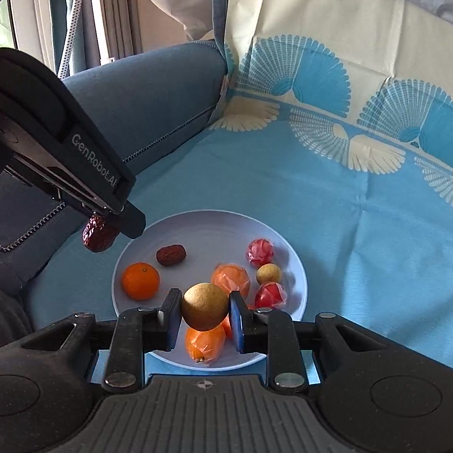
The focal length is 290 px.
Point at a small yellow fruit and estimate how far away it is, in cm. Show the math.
Location: (268, 273)
Opposite edges: (256, 275), (281, 272)
Size in the image = √((281 - 256)² + (275 - 272)²) = 25 px
Physical size ≈ 2.7 cm
Distance = focal length × physical size / size in the image = 290 × 2.7 / 25 = 31.3 cm
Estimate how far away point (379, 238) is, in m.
0.350
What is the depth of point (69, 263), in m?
0.306
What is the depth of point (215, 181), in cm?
43.5
